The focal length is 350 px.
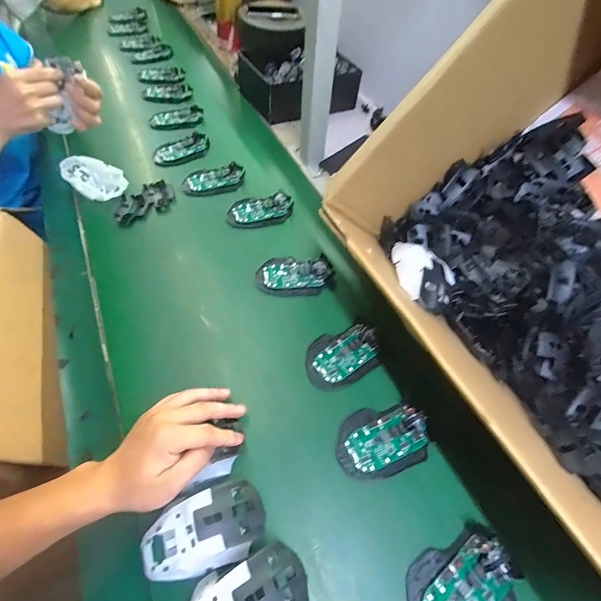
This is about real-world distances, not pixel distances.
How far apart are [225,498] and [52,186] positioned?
25.84 inches

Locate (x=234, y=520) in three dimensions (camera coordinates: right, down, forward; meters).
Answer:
(-0.061, 0.204, 0.330)

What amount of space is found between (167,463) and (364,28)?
0.84m

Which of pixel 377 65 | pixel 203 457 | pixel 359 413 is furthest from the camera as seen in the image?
pixel 377 65

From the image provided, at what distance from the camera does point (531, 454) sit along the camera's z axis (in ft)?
1.04

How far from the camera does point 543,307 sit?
0.39 metres

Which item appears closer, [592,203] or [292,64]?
[592,203]

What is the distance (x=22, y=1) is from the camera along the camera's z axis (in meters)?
0.97

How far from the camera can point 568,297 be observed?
1.227 feet

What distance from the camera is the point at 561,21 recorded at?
36.3 centimetres

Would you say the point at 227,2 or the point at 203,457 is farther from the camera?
the point at 227,2

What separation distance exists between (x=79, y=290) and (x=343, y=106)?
2.258 feet

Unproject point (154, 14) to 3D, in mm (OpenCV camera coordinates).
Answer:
(-431, -844, 1048)

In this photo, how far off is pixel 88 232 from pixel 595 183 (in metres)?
0.72

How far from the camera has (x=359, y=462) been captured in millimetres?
384

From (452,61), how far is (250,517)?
0.48 meters

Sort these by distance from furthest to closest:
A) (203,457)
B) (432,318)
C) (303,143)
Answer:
(303,143)
(432,318)
(203,457)

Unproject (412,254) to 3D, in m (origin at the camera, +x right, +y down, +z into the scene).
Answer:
(0.129, -0.053, 0.408)

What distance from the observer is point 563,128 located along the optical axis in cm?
43.1

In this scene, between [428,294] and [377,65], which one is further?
[377,65]

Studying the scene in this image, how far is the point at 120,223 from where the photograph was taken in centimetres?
59.0

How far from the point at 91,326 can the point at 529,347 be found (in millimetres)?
530

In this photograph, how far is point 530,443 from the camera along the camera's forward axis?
1.093 feet
